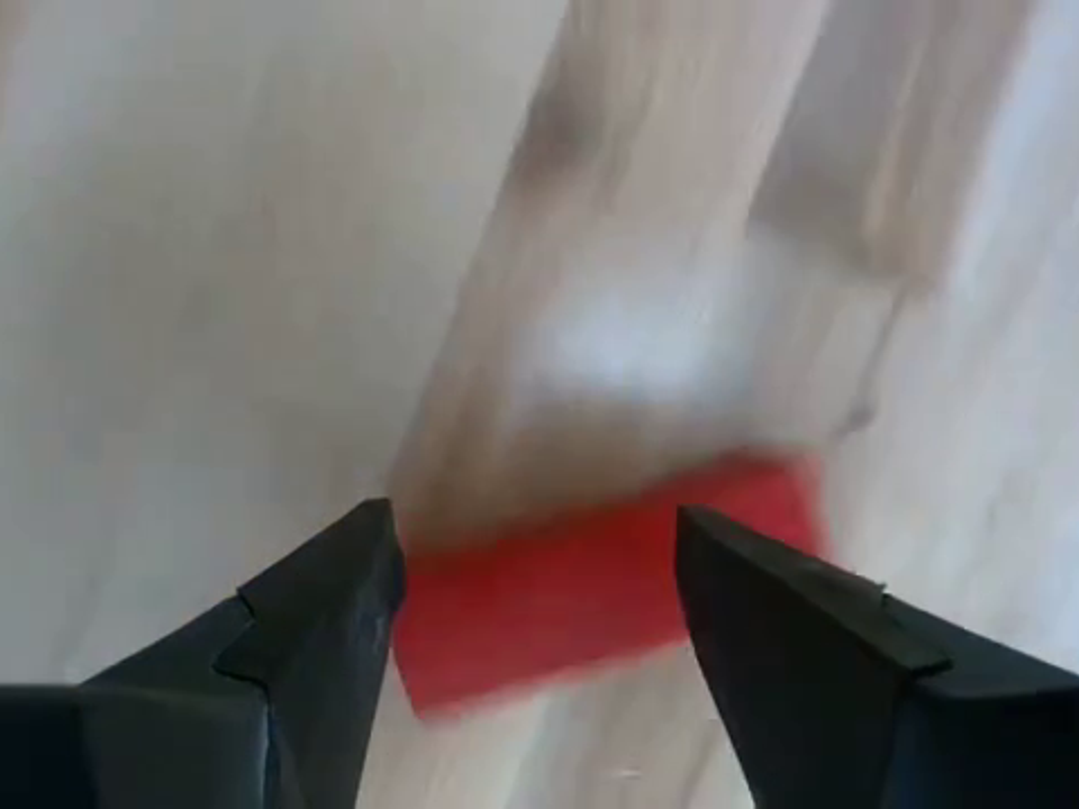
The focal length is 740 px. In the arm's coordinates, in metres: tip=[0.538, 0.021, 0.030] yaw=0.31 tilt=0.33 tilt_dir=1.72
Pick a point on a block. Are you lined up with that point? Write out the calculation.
Block: pixel (608, 578)
Spot straight below the gripper: (521, 508)
Offset right in the picture ≈ 0.015 m
Offset up in the picture ≈ -0.012 m
Picture right, in the arm's axes = (cos(yaw), sin(yaw)) = (cos(0.31), sin(0.31)) = (0.952, 0.305)
Picture up, in the arm's axes = (-sin(yaw), cos(yaw)) = (-0.305, 0.952)
Move = offset right × picture right + offset up × picture up = 0.015 × (0.952, 0.305) + (-0.012) × (-0.305, 0.952) = (0.018, -0.007) m
New position = tip + move = (0.538, 0.021) + (0.018, -0.007) = (0.556, 0.014) m
Distance to move = √(0.018² + (-0.007)²) = 0.019 m
Lined up (within 0.02 m)? 0.019 < 0.02, so yes
